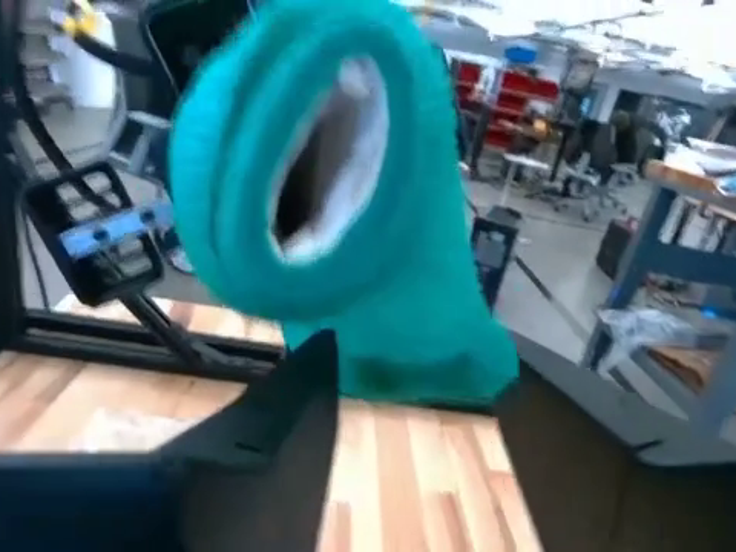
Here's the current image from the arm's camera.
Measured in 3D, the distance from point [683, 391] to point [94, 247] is 1.75m.
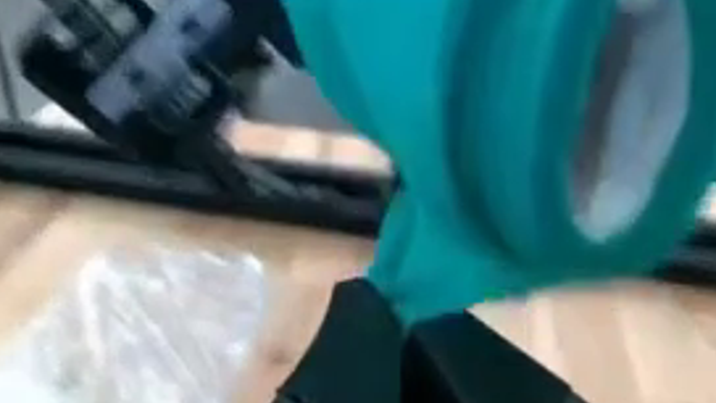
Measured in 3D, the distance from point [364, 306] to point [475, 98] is 0.03m.
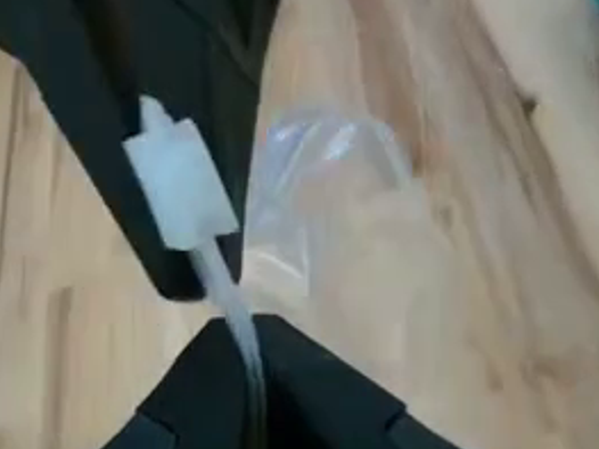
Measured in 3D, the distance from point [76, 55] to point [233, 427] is 0.07m.
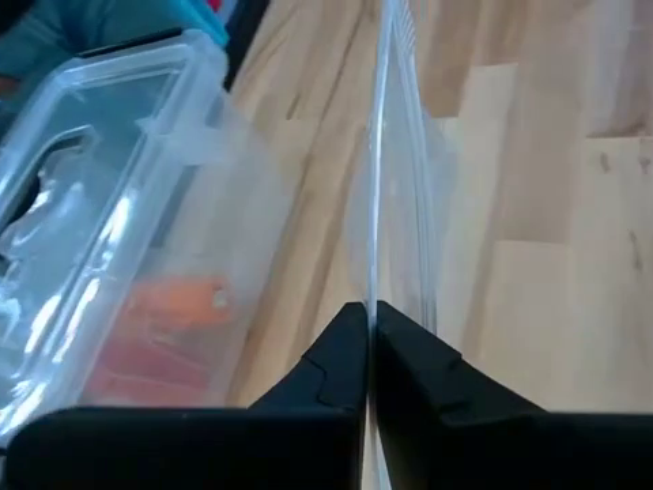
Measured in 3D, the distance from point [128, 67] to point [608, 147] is 0.34m.
